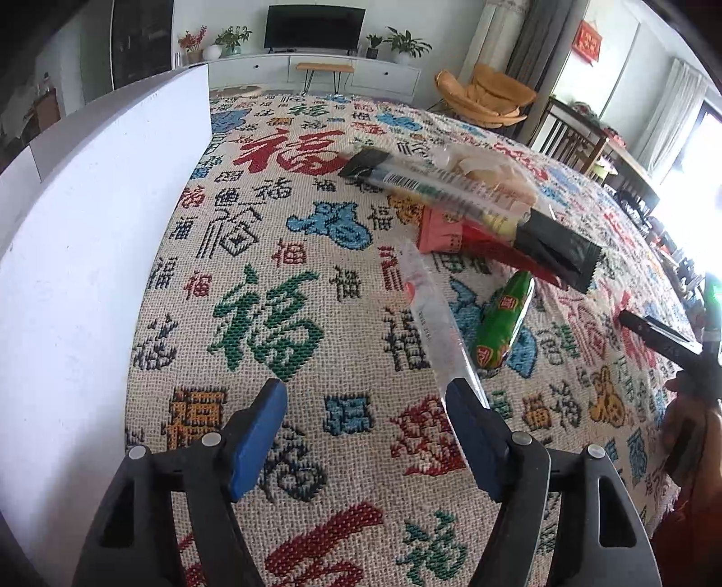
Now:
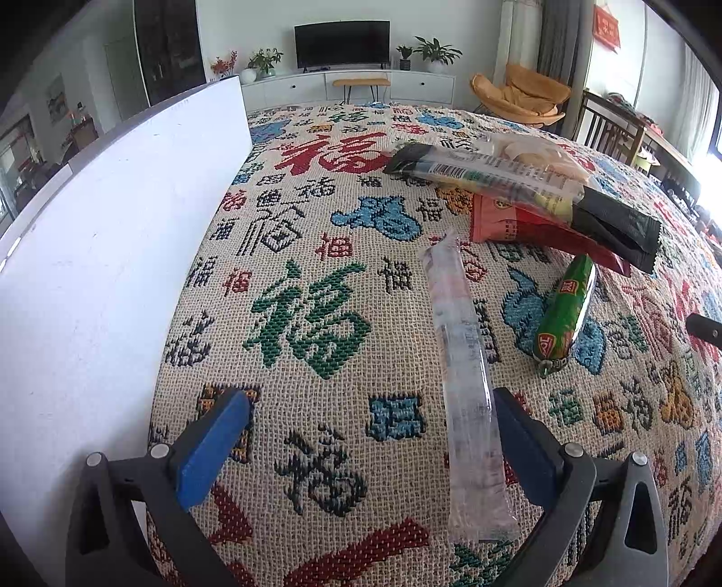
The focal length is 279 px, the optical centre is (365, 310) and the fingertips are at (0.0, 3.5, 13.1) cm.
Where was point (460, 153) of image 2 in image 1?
[415, 164]
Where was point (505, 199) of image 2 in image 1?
[453, 214]
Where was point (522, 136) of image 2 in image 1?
[479, 148]
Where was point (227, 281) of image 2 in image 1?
[188, 284]
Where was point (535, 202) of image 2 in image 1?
[481, 221]
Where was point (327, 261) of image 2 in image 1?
[282, 267]
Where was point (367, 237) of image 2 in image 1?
[321, 245]
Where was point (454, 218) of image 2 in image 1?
[403, 227]
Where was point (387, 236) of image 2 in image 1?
[339, 245]
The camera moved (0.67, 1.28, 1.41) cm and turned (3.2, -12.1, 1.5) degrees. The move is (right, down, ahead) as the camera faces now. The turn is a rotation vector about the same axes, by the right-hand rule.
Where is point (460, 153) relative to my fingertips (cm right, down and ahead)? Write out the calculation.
Match in image 1: (415, 164)
Lens distortion: too large to triangulate
Depth by eye ≈ 18.3 cm
Right of the camera ≈ 7.4 cm
Down from the camera ≈ -12.2 cm
From the fingertips = (right, down, depth) - fingertips = (7.4, -12.2, 18.3) - (0.0, 3.5, 13.1) = (7.4, -15.7, 5.2) cm
If I closed now, would that point be between the fingertips? no
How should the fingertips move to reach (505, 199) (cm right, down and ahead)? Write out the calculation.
Match in image 1: (453, 214)
Lens distortion: too large to triangulate
Depth by eye ≈ 15.6 cm
Right of the camera ≈ 9.2 cm
Down from the camera ≈ -7.3 cm
From the fingertips = (right, down, depth) - fingertips = (9.2, -7.3, 15.6) - (0.0, 3.5, 13.1) = (9.2, -10.8, 2.5) cm
If I closed now, would that point be between the fingertips? no
